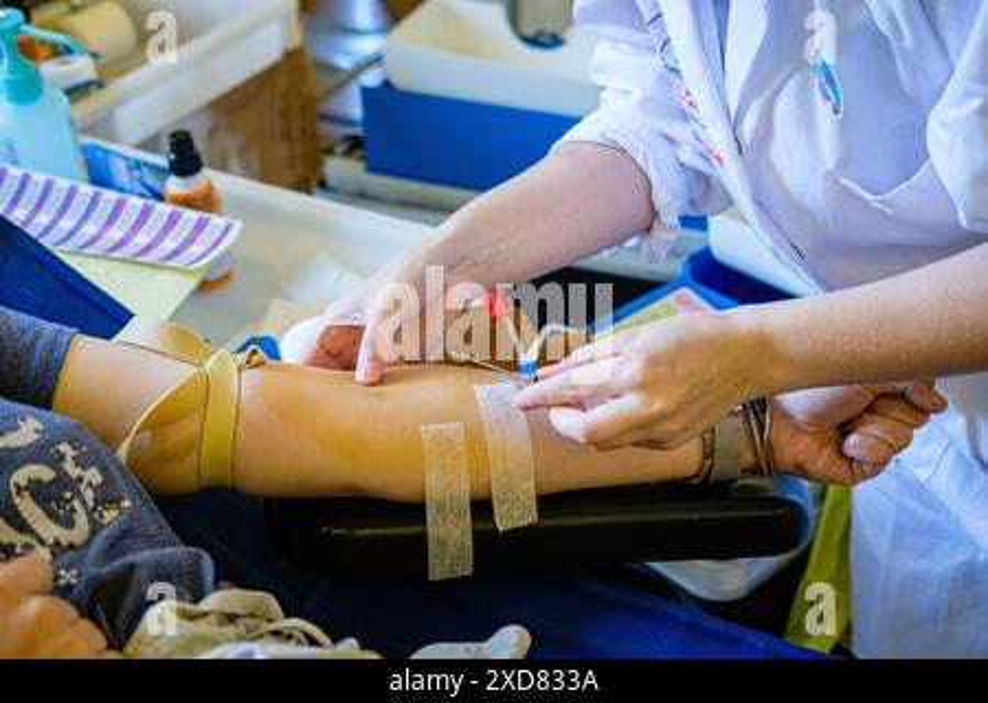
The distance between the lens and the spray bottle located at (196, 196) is 49.6 in.
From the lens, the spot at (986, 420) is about 42.0 in away.
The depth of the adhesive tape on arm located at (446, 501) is 37.1 in.
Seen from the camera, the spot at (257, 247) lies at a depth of 52.2 in.
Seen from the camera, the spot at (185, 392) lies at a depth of 38.0 in.
